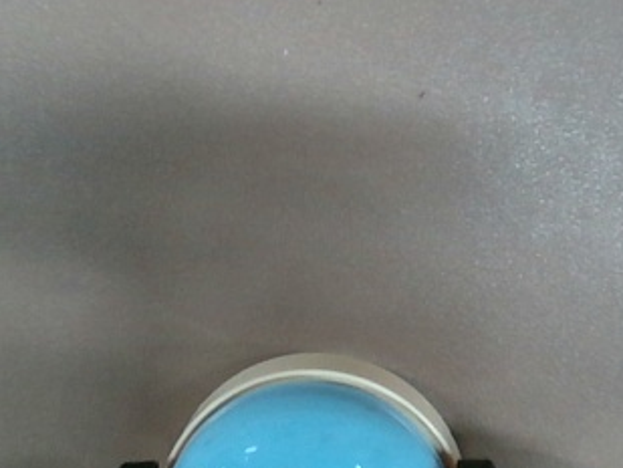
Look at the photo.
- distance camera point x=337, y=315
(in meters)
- Depth: 0.163 m.
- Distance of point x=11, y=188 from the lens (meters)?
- Somewhere near 0.167 m.
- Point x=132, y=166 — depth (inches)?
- 6.5 in or so.
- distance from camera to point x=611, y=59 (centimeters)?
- Depth: 15.3 cm.
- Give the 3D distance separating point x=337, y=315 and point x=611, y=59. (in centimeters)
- ~7.6 cm
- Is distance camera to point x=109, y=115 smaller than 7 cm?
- No.
